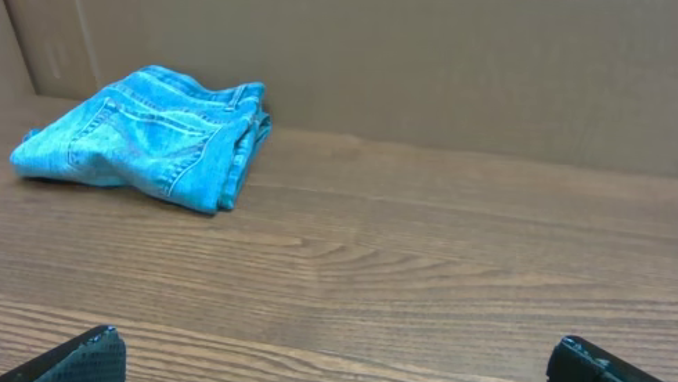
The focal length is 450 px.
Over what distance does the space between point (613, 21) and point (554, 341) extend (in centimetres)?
37.7

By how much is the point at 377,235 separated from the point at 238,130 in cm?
18.2

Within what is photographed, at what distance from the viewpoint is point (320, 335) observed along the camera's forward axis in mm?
311

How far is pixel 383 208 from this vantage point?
0.462 m

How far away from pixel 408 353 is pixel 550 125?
39.5cm

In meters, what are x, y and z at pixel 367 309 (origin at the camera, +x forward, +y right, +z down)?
(0.337, 0.022, 0.089)

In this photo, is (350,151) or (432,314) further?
(350,151)

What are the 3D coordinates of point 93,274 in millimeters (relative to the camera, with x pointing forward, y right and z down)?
(347, -190, 65)

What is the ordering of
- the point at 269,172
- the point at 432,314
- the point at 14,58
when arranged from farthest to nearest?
the point at 14,58 > the point at 269,172 > the point at 432,314

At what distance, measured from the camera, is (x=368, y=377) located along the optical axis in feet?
0.933

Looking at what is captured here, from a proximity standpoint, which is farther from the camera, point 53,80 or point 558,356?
point 53,80

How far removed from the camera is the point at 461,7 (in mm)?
512

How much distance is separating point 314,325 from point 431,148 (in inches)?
13.71

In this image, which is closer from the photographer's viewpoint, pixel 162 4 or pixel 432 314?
pixel 432 314

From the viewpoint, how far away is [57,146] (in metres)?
0.432

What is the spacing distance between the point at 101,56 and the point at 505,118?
55.0 centimetres

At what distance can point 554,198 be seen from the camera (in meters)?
0.505

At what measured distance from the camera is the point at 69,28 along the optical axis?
60.6 centimetres

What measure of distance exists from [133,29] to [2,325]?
1.391ft

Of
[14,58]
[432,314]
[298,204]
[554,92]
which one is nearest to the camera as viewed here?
[432,314]

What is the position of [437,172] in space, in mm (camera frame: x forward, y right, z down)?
(539, 119, -22)

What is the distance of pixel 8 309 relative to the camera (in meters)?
0.311

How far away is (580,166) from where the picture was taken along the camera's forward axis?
585mm
